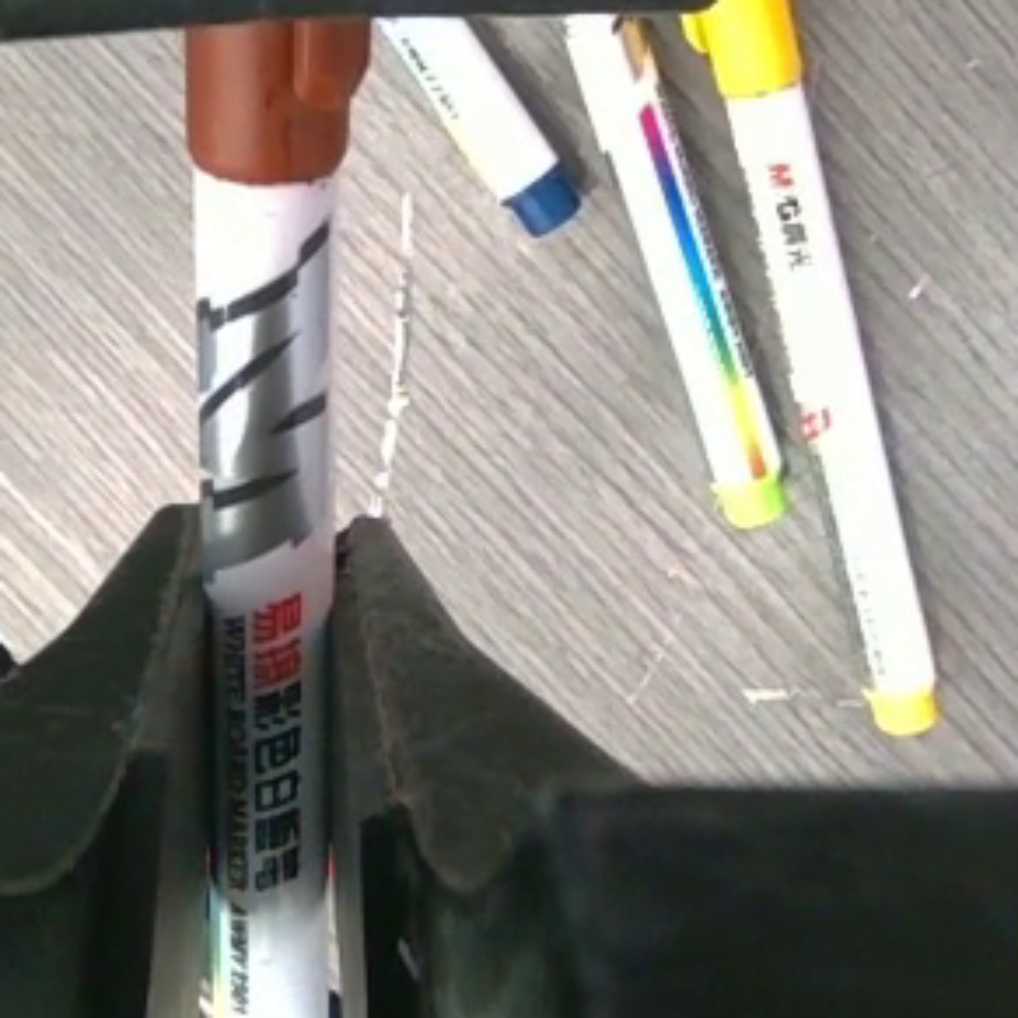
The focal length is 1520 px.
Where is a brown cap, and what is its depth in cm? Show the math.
Position in the image: (278, 71)
Edge pixels: (190, 101), (351, 101)
Apparent span = 351 - 190 = 161 px
Real span: about 1.1 cm
Depth = focal length * real span / apparent span = 1520 * 1.1 / 161 = 10.4 cm
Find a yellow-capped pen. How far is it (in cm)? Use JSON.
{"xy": [834, 386], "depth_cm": 20.9}
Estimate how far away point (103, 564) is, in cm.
27.9
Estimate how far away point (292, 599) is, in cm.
13.0
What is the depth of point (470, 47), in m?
0.208
